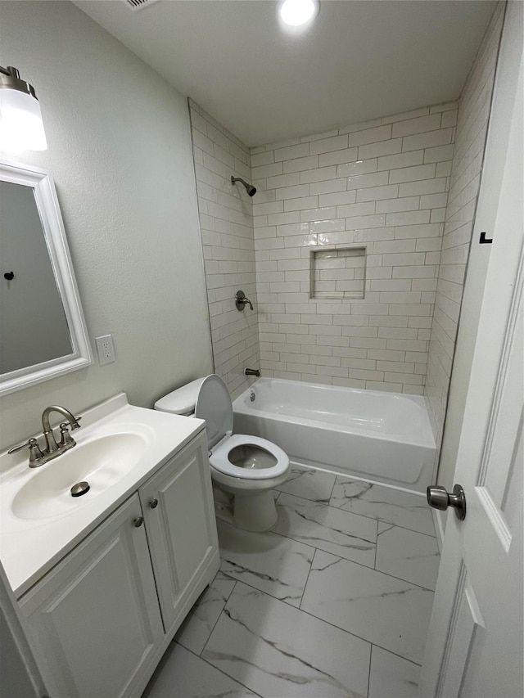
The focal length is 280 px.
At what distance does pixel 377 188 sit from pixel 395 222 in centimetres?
29

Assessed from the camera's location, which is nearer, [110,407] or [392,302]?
[110,407]

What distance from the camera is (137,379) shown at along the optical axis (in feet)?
4.74

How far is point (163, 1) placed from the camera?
1072 mm

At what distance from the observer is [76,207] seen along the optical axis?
112 centimetres

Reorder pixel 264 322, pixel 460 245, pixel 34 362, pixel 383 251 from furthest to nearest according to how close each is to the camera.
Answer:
pixel 264 322
pixel 383 251
pixel 460 245
pixel 34 362

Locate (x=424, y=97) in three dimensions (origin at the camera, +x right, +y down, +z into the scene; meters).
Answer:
(1.02, -1.57, 1.73)

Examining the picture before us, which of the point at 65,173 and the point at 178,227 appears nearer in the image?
the point at 65,173

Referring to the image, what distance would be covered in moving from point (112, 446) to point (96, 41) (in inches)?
66.8

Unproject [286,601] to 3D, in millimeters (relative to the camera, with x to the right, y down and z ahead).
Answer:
(110, 1154, 1264)

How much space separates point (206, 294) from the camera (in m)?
1.92

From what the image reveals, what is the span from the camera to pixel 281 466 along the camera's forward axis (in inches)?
58.9

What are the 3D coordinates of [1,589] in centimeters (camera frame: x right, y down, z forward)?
(-29, 27, 31)

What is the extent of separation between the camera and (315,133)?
6.99 feet

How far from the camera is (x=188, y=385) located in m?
1.69

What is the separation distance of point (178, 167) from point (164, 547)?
190 centimetres

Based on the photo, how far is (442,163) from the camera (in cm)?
189

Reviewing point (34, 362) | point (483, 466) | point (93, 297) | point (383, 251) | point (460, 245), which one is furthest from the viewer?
point (383, 251)

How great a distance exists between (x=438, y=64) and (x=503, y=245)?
1693mm

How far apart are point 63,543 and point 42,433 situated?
539mm

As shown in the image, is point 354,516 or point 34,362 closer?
point 34,362

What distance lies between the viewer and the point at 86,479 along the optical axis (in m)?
1.06

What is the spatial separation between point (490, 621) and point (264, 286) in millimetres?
2410
